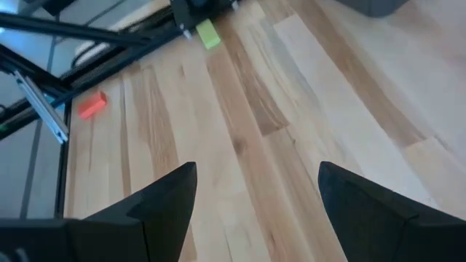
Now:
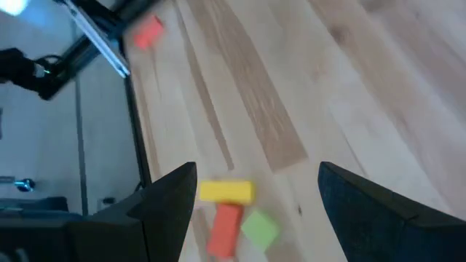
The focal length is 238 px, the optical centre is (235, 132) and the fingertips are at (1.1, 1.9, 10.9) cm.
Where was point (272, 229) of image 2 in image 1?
out of view
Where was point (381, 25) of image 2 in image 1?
[269, 147]
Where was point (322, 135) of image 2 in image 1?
[211, 239]
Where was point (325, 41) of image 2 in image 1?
[227, 150]
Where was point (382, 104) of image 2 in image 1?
[259, 218]
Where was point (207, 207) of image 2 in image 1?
out of view
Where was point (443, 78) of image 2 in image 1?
[303, 204]
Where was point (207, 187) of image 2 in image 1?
out of view
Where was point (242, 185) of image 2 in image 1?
out of view
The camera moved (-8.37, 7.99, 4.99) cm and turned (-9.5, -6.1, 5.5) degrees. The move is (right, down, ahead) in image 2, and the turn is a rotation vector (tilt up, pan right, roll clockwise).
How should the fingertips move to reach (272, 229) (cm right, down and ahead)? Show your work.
Same point in image 1: out of view, so can't triangulate
Estimated depth ≈ 25.1 cm
Right of the camera = (x - centre x) × depth / focal length = (272 - 235) × 25.1 / 238 = 3.9 cm
Down from the camera = (y - centre y) × depth / focal length = (229 - 132) × 25.1 / 238 = 10.2 cm
From the fingertips = (right, down, depth) - fingertips = (3.9, 10.2, 25.1) - (1.1, 1.9, 10.9) = (2.8, 8.3, 14.2) cm
Would closing now pinch that exact spot? no
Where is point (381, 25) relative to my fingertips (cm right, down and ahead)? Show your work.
Same point in image 1: (269, 147)
Lens distortion: small
Without the rotation = (269, 147) rotated by (9.5, 6.1, -5.5) degrees = (295, 103)
Disparity in x = 295 - 381 = -86 px
Pixels from centre = 295 - 235 = 60 px
Depth = (focal length × move right - pixels from centre × move ahead) / disparity = (238 × (-8.37) - 60 × 4.99) / (-86) = (-1992.06 - 299.4) / (-86) = -2291.46 / (-86) = 26.6 cm
Right of the camera ≈ 16.6 cm
Down from the camera ≈ -12.2 cm
From the fingertips = (right, down, depth) - fingertips = (16.6, -12.2, 26.6) - (1.1, 1.9, 10.9) = (15.5, -14.1, 15.7) cm
Would closing now pinch that exact spot? no
